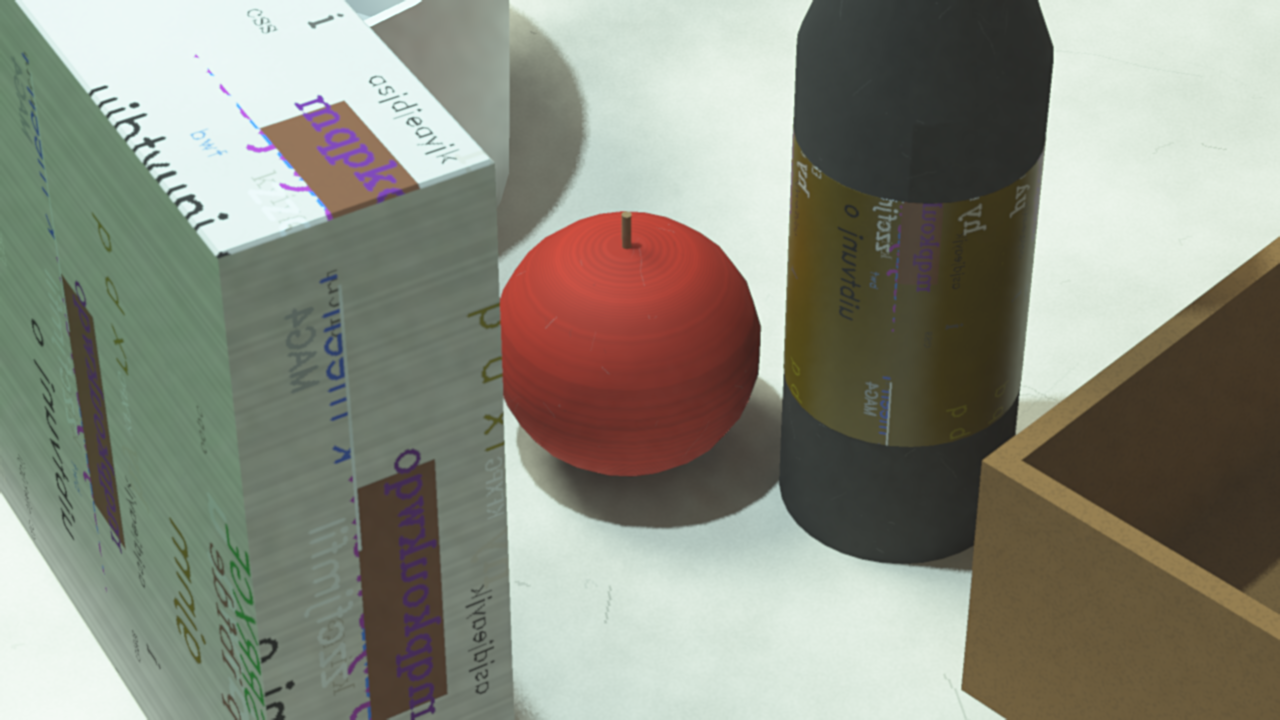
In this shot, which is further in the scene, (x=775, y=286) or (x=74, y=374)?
(x=775, y=286)

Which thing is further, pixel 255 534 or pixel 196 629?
pixel 196 629

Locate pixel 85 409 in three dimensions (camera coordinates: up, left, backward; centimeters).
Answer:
(-1.1, 12.5, -72.4)

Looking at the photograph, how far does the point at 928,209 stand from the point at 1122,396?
6.6 centimetres

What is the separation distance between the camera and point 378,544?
0.66 meters

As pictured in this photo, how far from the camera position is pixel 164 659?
29.06 inches

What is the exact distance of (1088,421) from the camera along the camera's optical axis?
2.463 feet

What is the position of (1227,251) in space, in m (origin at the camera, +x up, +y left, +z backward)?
(0.031, -0.167, -0.913)

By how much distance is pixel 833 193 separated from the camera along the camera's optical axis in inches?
29.55

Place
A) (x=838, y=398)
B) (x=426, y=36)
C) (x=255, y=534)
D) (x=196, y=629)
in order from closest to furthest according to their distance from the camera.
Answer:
(x=255, y=534) < (x=196, y=629) < (x=838, y=398) < (x=426, y=36)

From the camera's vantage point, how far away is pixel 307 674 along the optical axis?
2.211 feet

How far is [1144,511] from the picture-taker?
798mm

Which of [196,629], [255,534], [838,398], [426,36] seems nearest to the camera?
[255,534]

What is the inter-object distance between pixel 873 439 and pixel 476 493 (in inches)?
5.98

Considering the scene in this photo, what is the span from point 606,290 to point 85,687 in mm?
160

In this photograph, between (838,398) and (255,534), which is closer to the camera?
(255,534)

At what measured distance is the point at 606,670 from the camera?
2.583ft

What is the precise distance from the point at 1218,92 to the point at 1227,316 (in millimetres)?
206

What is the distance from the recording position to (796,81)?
0.75 m

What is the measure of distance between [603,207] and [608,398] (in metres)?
0.14

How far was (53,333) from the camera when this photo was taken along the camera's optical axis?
0.73m

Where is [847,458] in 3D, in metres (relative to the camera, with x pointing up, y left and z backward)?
(-0.024, -0.051, -0.798)

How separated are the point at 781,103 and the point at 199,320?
14.84 inches
